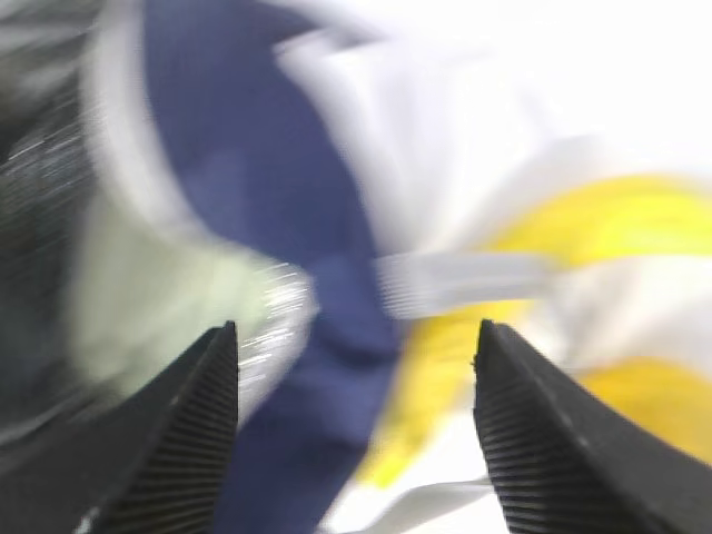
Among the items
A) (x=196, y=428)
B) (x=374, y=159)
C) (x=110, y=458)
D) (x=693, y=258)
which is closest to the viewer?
(x=110, y=458)

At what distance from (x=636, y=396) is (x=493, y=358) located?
12.9 centimetres

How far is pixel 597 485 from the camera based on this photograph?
0.07 m

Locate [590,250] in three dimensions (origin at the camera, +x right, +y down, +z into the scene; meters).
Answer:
(0.096, 0.002, 0.227)

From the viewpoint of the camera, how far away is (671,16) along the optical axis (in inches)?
8.21

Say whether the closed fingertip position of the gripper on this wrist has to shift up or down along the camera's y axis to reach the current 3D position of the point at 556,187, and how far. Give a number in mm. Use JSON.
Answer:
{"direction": "up", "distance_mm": 51}

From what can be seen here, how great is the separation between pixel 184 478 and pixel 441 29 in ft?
0.75

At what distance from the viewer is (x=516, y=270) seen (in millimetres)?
236

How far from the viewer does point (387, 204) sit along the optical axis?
0.27 metres

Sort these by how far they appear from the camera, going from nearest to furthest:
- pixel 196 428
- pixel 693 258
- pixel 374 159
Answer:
pixel 196 428 → pixel 693 258 → pixel 374 159

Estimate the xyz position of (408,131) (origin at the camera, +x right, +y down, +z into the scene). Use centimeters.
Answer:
(2.4, -5.6, 26.7)

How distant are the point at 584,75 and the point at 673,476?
194 mm

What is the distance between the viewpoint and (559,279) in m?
0.23

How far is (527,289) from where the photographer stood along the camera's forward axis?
23.6 cm

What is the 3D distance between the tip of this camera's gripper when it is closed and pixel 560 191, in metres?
0.15

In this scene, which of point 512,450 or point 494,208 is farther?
point 494,208

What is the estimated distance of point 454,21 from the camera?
252 mm

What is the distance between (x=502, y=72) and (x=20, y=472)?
0.23m

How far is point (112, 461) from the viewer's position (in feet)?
0.23

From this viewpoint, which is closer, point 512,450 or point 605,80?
point 512,450

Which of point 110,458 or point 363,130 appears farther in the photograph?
point 363,130

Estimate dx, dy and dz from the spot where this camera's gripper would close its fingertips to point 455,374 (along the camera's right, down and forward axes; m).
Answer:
(0.045, 0.032, 0.125)

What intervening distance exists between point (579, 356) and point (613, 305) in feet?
0.08

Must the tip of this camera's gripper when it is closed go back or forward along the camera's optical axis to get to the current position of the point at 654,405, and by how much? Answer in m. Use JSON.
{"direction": "forward", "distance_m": 0.080}

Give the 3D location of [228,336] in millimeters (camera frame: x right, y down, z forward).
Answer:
(-27, 18, 112)

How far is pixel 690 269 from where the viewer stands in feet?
0.69
